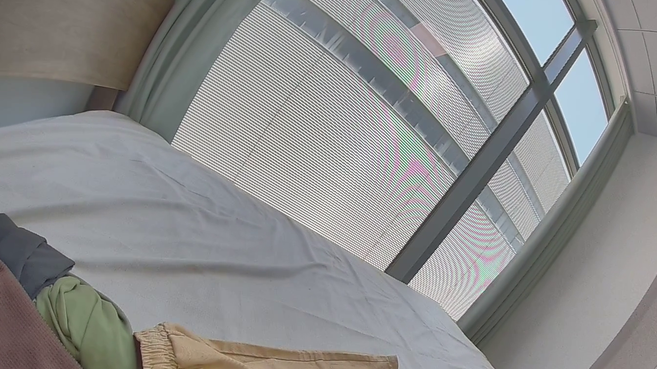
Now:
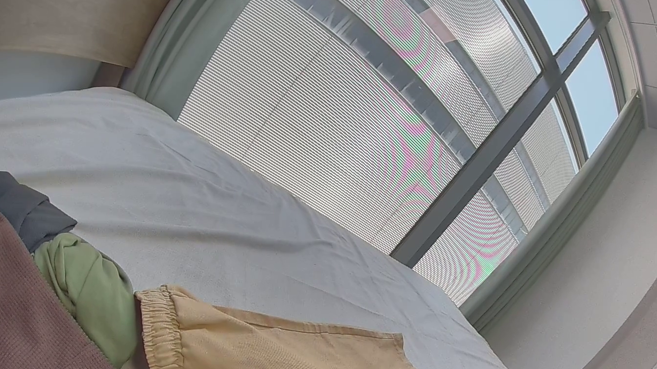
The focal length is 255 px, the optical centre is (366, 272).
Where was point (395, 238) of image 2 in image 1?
[391, 252]
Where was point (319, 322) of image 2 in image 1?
[314, 348]
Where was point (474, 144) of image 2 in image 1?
[467, 155]
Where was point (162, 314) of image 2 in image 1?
[161, 356]
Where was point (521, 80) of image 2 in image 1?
[511, 91]
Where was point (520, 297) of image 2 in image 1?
[517, 306]
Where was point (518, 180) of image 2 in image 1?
[511, 189]
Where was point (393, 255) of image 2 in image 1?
[389, 271]
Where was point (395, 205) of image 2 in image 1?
[390, 219]
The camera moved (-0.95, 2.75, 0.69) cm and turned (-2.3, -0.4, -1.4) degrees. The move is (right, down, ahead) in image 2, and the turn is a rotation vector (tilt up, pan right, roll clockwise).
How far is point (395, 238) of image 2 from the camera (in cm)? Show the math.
In image 1: (391, 252)
Lens distortion: small
Corrected for the turn = (391, 252) rotated by (2.3, 0.4, 1.4) degrees = (394, 242)
Disparity in y = 242 - 238 = 4 px, too small to triangulate
Depth by eye ≈ 149.8 cm
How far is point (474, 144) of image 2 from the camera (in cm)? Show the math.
In image 1: (467, 155)
Lens distortion: too large to triangulate
Depth by eye ≈ 133.6 cm
